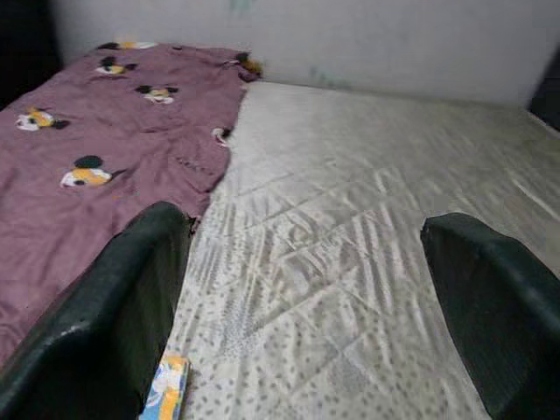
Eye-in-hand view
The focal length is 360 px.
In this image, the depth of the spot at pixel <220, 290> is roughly 548 millimeters.
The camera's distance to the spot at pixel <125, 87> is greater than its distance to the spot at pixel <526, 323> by 1013 millimeters.
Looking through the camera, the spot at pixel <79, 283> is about 62 millimeters away.
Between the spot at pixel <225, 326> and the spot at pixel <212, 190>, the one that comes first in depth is the spot at pixel <225, 326>.
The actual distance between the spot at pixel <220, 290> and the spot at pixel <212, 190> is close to 267 millimeters.
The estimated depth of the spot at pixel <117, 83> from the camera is 1090 millimeters.
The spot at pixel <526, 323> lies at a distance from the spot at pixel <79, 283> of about 78 millimeters.
